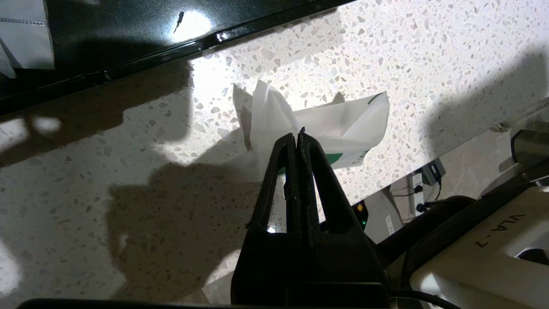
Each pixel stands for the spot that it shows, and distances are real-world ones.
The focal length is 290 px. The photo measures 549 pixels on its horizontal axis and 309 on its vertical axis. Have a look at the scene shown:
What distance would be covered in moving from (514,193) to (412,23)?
27.1cm

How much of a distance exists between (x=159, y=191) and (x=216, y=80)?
0.221 ft

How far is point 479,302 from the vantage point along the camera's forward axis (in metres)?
0.238

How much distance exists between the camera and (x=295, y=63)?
16.8 cm

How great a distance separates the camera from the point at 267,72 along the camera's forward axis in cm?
16.4

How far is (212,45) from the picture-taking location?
151 millimetres

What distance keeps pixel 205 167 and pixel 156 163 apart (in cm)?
2.6

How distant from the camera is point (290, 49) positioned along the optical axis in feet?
0.543

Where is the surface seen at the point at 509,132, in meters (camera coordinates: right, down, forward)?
(1.166, -0.109, 1.438)

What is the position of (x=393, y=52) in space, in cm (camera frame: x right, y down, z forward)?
(7.6, -6.6, 18.8)

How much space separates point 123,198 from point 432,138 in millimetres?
207

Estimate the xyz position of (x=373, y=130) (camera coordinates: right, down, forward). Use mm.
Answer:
(50, -12, 147)

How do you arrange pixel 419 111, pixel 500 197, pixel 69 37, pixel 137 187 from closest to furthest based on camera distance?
pixel 69 37, pixel 137 187, pixel 419 111, pixel 500 197

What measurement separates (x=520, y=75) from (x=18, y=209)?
13.39 inches

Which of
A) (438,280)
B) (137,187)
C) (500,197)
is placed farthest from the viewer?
(500,197)

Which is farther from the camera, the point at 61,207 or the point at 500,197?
the point at 500,197

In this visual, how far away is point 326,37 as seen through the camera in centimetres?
17.1

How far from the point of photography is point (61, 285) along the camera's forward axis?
0.149 metres

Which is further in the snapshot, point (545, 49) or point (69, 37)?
point (545, 49)

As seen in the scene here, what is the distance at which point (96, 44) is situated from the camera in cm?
13.2

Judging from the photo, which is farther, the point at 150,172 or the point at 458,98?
the point at 458,98

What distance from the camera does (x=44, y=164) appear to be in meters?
0.136

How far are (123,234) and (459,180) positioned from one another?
1.548 m
